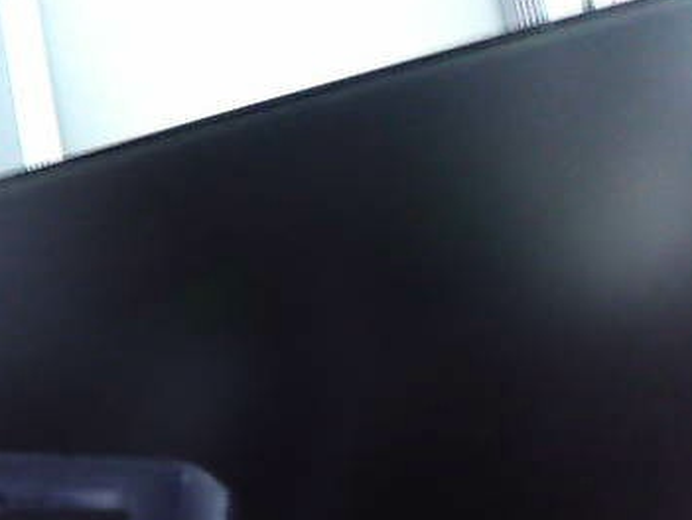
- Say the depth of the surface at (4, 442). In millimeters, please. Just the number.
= 245
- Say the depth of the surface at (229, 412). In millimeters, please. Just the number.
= 234
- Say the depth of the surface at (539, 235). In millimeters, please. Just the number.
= 227
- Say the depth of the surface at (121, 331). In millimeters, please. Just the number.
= 244
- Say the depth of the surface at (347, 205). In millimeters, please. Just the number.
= 238
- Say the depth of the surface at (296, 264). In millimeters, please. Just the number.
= 237
